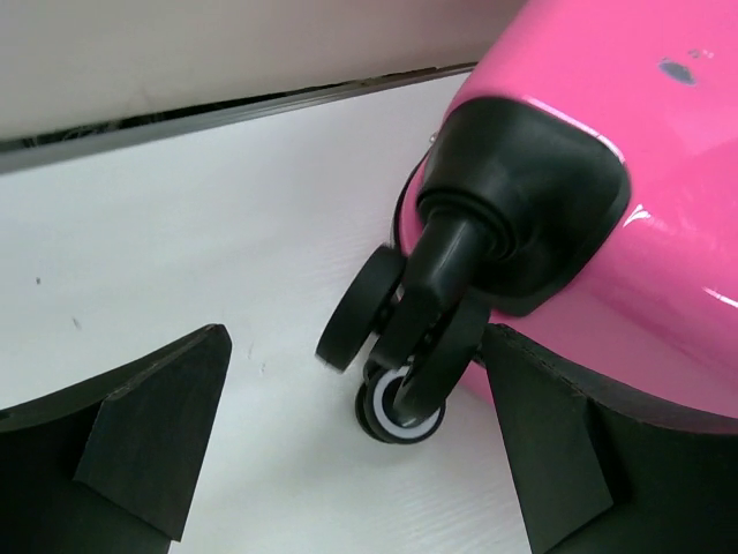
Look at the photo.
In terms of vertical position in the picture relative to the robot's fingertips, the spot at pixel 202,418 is further down.
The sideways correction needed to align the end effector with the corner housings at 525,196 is 6 centimetres to the right.
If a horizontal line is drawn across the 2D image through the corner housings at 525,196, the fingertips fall below it.
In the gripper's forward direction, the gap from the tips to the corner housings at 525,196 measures 5 centimetres.
